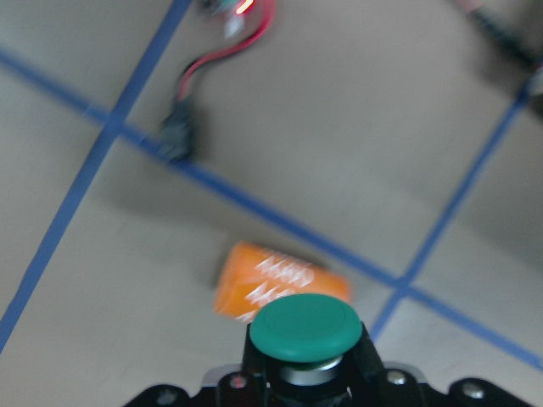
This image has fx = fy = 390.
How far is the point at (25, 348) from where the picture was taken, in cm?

about 26.8 cm

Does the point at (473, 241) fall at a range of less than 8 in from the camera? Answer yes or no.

no

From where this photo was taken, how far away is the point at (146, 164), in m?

about 0.262 m

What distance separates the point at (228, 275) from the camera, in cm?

about 24.8 cm

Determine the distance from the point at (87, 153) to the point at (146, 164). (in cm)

about 3.8 cm

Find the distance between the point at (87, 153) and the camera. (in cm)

about 25.6 cm

